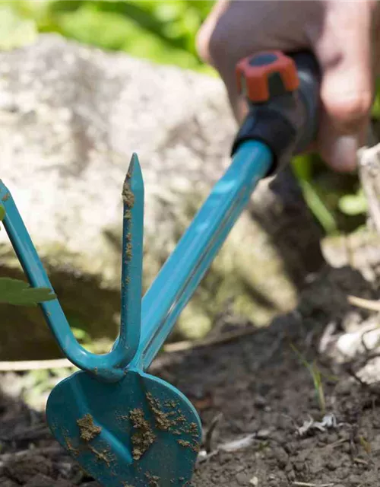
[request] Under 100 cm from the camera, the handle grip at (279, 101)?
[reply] yes
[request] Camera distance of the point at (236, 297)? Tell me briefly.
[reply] Looks like 77.7 cm.
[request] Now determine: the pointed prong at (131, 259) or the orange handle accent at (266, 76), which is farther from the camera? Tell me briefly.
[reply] The orange handle accent.
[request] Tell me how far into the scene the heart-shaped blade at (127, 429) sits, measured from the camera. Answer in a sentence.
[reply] The depth is 51.4 cm.
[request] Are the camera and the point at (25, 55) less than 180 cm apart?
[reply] yes
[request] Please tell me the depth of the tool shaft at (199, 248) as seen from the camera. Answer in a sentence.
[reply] The tool shaft at (199, 248) sits about 57.2 cm away.
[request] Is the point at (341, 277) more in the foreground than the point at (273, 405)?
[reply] no
